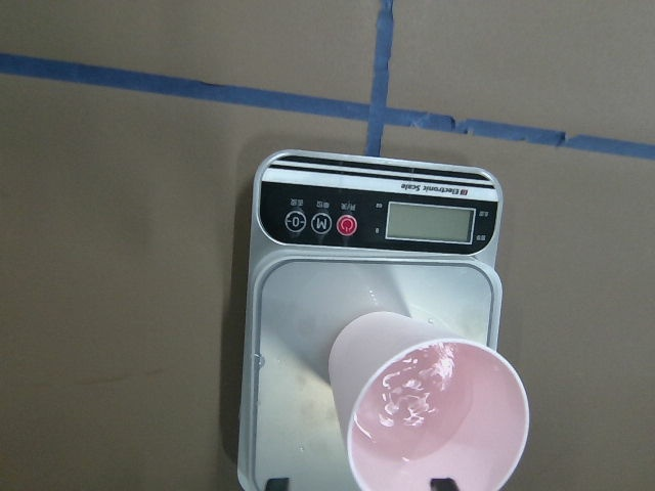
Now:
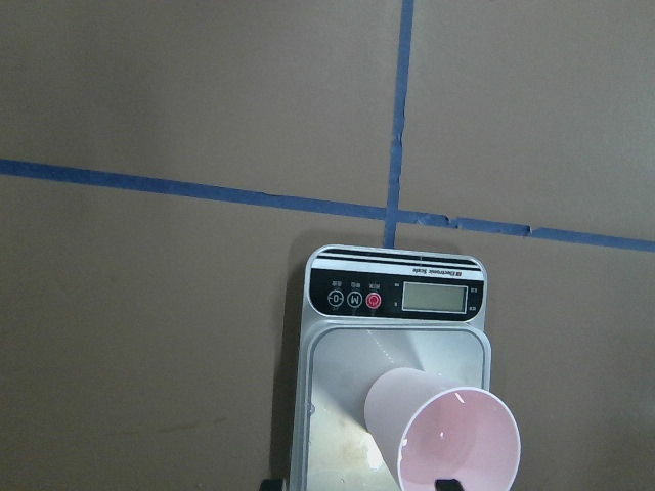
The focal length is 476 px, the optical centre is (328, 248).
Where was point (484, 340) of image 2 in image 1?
[494, 278]
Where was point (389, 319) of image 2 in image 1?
[367, 250]
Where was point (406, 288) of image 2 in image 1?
[392, 210]
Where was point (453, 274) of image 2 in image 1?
[457, 192]
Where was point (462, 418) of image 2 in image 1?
[452, 380]
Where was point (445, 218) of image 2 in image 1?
[451, 120]
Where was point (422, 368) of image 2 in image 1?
[408, 313]
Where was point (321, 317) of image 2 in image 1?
[276, 246]
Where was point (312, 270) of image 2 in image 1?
[263, 184]
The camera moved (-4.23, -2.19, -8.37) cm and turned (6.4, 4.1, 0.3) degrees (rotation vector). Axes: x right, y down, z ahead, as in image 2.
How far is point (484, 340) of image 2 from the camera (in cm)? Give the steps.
Match in image 1: (494, 278)
Lens distortion: small
Corrected for the turn = (494, 278) rotated by (-6.4, -4.1, -0.3) degrees = (459, 330)
Parallax in x = 459 - 484 = -25 px
Pixels from centre = 459 - 328 = 131 px
Depth = (focal length × move right - pixels from centre × move ahead) / parallax = (476 × (-4.23) - 131 × (-8.37)) / (-25) = (-2013.48 - (-1096.47)) / (-25) = -917.01 / (-25) = 36.7 cm
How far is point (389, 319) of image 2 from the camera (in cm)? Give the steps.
Match in image 1: (367, 250)
Lens distortion: small
Corrected for the turn = (367, 250) rotated by (-6.4, -4.1, -0.3) degrees = (333, 303)
Parallax in x = 333 - 389 = -56 px
Pixels from centre = 333 - 328 = 5 px
Depth = (focal length × move right - pixels from centre × move ahead) / parallax = (476 × (-4.23) - 5 × (-8.37)) / (-56) = (-2013.48 - (-41.85)) / (-56) = -1971.63 / (-56) = 35.2 cm
